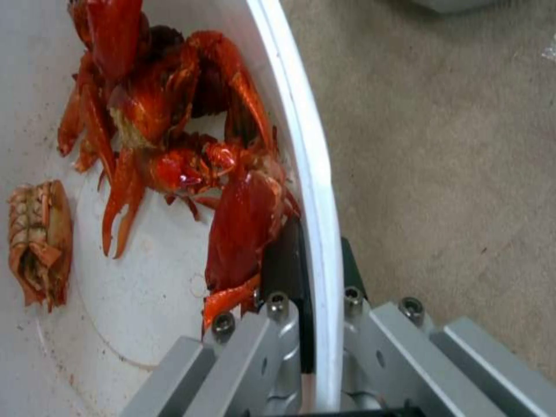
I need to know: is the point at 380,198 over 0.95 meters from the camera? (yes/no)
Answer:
No
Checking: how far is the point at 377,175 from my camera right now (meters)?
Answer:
Approximately 0.650 meters.
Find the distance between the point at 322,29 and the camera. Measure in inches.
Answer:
I'd estimate 27.7 inches.
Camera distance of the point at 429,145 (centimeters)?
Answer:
60.4 centimeters.
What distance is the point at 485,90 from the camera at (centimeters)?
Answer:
Depth: 56.0 centimeters.
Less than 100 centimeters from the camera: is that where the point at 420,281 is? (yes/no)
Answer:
Yes
